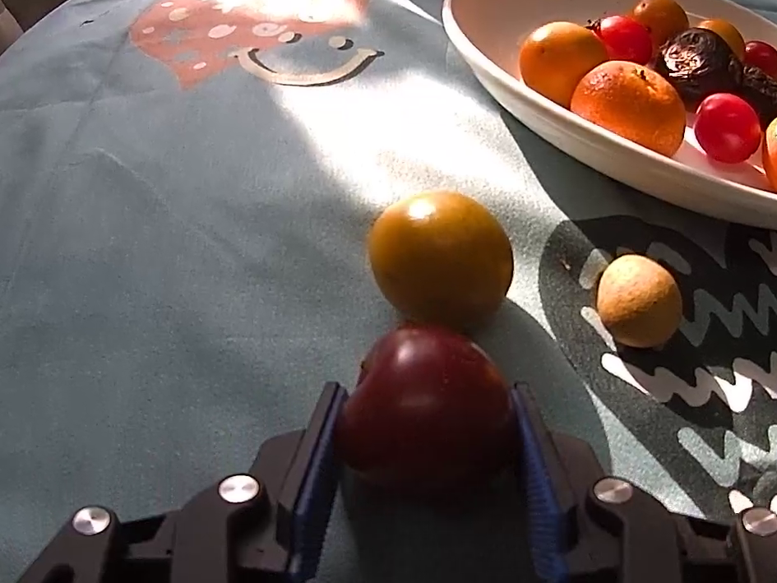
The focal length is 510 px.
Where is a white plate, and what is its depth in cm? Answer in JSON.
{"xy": [490, 9], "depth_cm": 25.1}
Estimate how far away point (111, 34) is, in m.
0.260
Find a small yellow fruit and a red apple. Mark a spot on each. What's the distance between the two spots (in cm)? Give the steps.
Small yellow fruit: at (640, 306), depth ≈ 13.1 cm
Red apple: at (426, 425), depth ≈ 9.2 cm
Gap across the image ≈ 6.3 cm
Depth gap = 13.1 - 9.2 = 3.9 cm
Total distance = √(gap across the image² + depth gap²) = √(6.3² + 3.9²) = 7.4 cm
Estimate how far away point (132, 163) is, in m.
0.186
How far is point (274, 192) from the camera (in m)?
0.178
